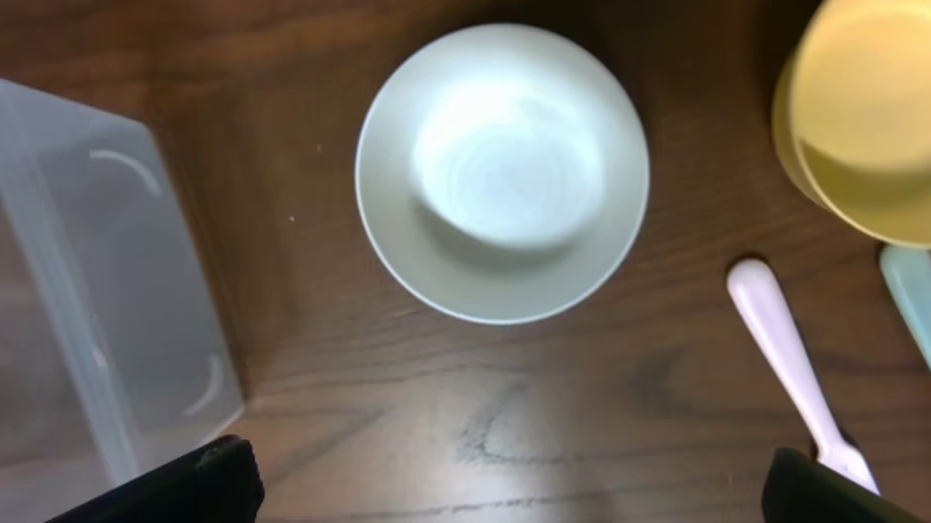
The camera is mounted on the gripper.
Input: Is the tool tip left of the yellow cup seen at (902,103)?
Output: yes
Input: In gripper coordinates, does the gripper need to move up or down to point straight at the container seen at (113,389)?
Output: down
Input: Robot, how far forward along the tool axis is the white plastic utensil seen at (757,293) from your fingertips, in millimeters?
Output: approx. 161 millimeters
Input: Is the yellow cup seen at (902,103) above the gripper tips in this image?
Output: yes
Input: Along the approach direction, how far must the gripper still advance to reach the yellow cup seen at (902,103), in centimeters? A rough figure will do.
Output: approx. 18 centimeters
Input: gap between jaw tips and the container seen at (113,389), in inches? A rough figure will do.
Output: approx. 6 inches
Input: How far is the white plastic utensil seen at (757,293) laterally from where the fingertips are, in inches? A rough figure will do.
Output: right: 5 inches
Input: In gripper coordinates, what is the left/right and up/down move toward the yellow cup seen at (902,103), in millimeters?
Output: right: 182 millimeters / up: 50 millimeters
